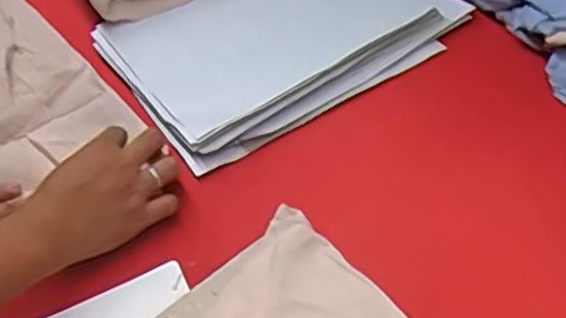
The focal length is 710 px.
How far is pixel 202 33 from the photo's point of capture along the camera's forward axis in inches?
27.71

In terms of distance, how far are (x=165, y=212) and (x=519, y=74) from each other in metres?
0.313

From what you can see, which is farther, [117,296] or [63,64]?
[63,64]

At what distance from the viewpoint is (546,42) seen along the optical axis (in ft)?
1.944

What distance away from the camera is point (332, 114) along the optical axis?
607 millimetres

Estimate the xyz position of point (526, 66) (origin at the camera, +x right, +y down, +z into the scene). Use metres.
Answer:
(0.204, -0.077, 0.609)

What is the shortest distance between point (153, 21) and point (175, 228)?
0.264 m

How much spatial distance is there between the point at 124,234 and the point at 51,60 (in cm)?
24.0

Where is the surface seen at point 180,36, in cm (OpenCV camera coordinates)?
(-10.2, -12.0, 70.6)

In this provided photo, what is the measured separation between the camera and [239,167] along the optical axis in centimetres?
58.5

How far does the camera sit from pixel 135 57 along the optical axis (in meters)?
0.708

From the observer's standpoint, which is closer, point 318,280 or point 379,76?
point 318,280

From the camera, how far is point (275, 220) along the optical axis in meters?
0.522

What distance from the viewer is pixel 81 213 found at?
50.8 cm

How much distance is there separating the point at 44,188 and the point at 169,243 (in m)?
0.099

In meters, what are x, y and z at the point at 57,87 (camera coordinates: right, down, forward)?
(-0.204, -0.064, 0.636)

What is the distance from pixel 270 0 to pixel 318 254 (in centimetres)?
31.2

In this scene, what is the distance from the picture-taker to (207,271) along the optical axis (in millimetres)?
521

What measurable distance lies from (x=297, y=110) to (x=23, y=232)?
24.5 centimetres

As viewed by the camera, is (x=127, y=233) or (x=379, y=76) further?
(x=379, y=76)

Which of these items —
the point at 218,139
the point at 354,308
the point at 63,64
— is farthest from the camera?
the point at 63,64

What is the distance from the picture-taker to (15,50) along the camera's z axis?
0.690 meters

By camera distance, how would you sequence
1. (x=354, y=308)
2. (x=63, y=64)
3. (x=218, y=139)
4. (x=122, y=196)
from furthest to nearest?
(x=63, y=64), (x=218, y=139), (x=122, y=196), (x=354, y=308)
